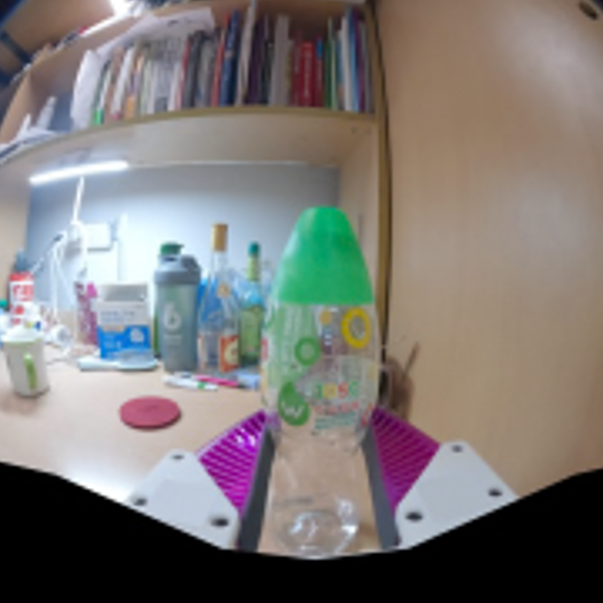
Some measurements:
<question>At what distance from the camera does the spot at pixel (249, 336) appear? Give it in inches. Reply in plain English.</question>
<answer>Depth: 21.7 in.</answer>
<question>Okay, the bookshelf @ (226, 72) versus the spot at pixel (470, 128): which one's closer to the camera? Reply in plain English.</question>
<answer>the spot at pixel (470, 128)</answer>
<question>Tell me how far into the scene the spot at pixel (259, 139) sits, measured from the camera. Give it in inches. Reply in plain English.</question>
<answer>Looks like 19.6 in.</answer>
